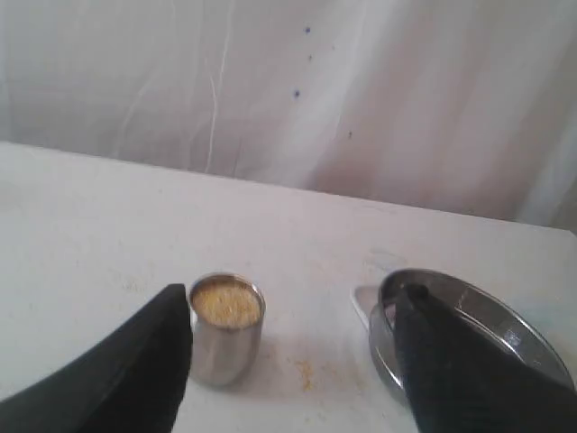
1. What is the distance that the fingertips are from the small steel cup at pixel (223,351)?
1. 0.12 meters
2. 0.56 meters
3. 0.26 meters
3. 0.26 meters
